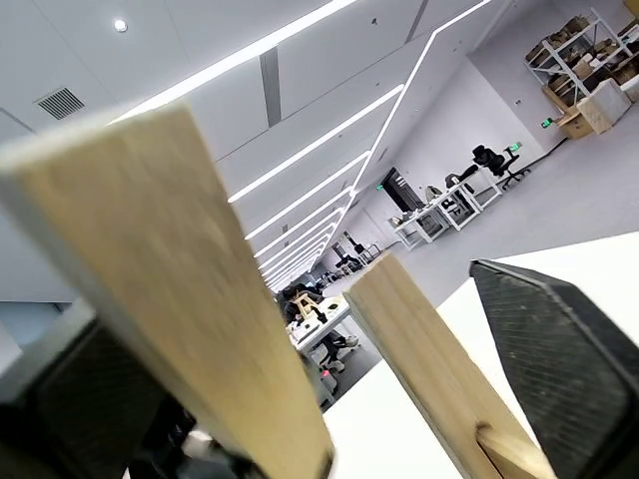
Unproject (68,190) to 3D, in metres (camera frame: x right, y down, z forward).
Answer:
(-0.038, -0.009, 0.044)

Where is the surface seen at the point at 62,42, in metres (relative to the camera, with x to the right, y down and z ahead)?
(-1.311, -1.036, 1.450)

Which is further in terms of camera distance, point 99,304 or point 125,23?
point 125,23

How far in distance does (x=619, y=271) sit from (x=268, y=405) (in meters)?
0.540

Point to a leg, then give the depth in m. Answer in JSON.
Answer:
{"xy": [191, 300], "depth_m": 0.061}

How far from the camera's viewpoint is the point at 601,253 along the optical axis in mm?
486

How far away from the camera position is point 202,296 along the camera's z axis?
63 mm

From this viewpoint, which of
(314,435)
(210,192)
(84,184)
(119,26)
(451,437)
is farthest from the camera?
(119,26)

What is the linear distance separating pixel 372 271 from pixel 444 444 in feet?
0.291

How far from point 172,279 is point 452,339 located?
13.9cm

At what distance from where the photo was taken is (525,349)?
0.071m

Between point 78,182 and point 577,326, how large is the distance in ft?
0.287

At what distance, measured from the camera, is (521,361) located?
0.242 ft

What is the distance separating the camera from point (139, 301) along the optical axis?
0.053m

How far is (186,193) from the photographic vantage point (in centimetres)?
6.0

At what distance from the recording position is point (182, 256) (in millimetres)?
59

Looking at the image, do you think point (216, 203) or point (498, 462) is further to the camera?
point (498, 462)

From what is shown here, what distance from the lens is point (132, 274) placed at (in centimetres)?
5.2
